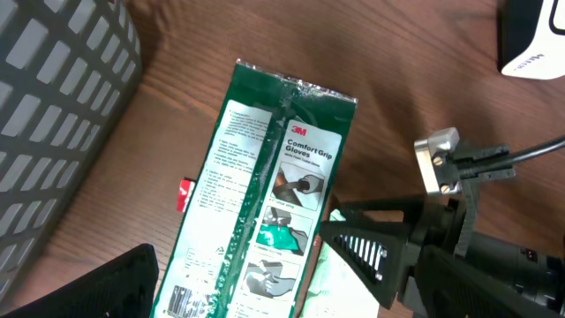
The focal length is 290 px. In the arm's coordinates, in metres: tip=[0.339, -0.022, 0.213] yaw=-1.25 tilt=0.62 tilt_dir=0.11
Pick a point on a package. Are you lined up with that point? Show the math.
Package: at (234, 274)
Where the gripper would land if lowered straight down: (254, 222)
Error right in the image ≈ -0.019 m
Error up in the image ≈ -0.051 m
Image right, in the arm's axes = (cos(yaw), sin(yaw)) = (cos(-1.25), sin(-1.25)) = (0.315, -0.949)
Image up, in the arm's axes = (-sin(yaw), cos(yaw)) = (0.949, 0.315)
Move = error right · image right + error up · image up = -0.019 · (0.315, -0.949) + (-0.051) · (0.949, 0.315) = (-0.054, 0.002) m
Goal = tip + move = (0.339, -0.022) + (-0.054, 0.002) = (0.285, -0.020) m
Distance to move = √((-0.054)² + 0.002²) = 0.054 m
Lined up (within 0.02 m)? 0.054 ≥ 0.02, so no
